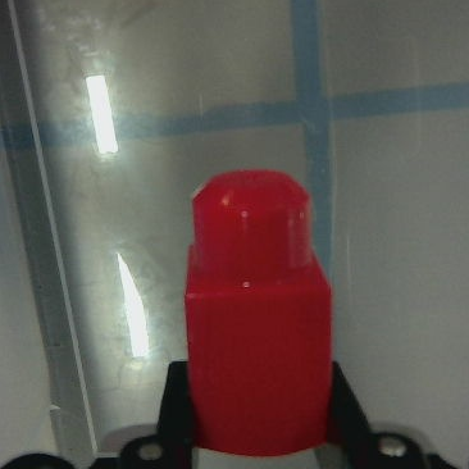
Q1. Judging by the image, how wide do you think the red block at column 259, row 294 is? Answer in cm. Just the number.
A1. 3.2

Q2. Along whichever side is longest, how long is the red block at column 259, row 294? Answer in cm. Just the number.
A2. 6.3

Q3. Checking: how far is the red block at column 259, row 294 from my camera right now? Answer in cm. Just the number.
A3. 12.8

